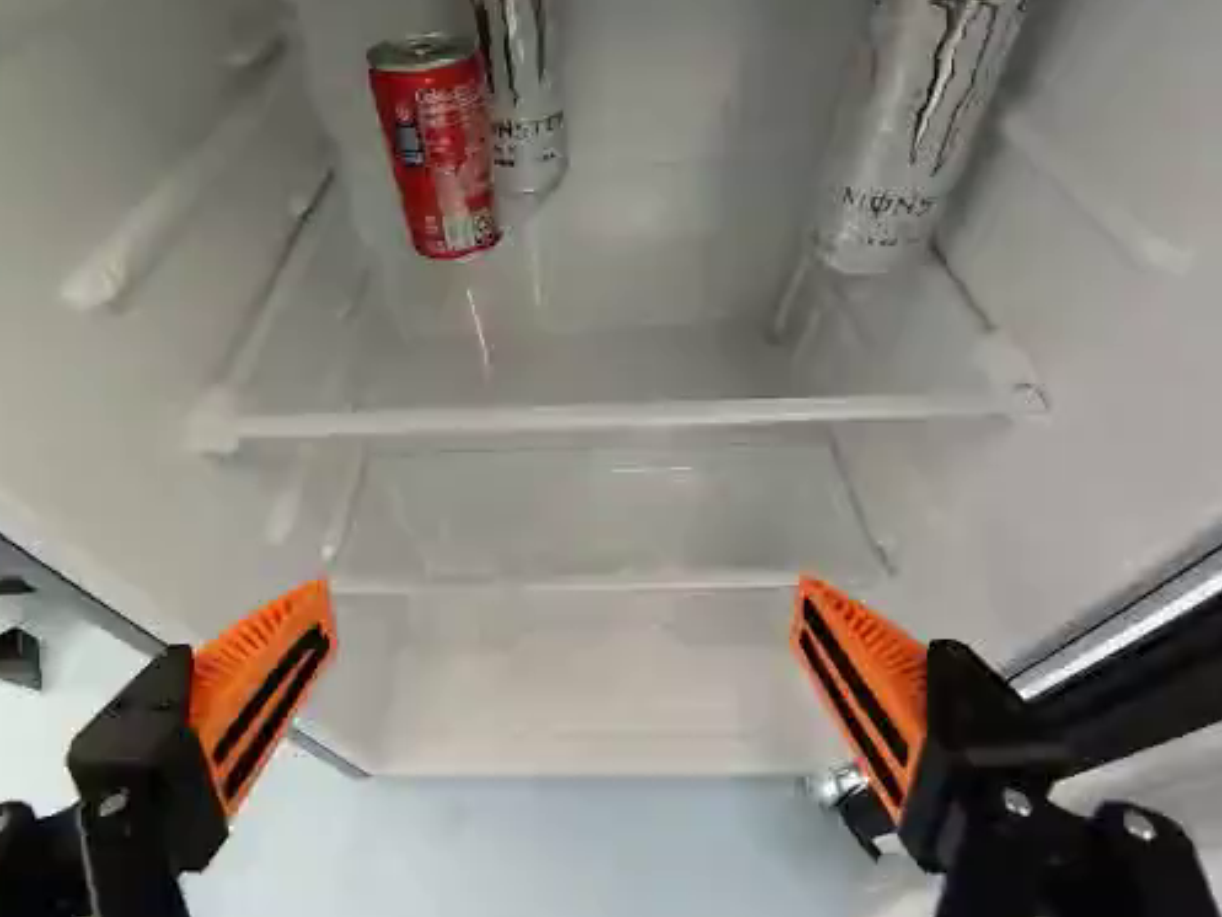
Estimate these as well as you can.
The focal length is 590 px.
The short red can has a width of 6 cm.
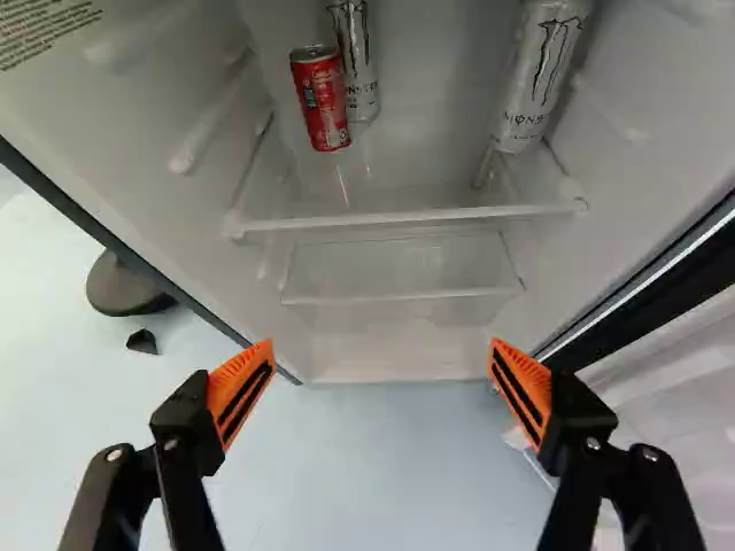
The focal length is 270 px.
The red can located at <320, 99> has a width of 5 cm.
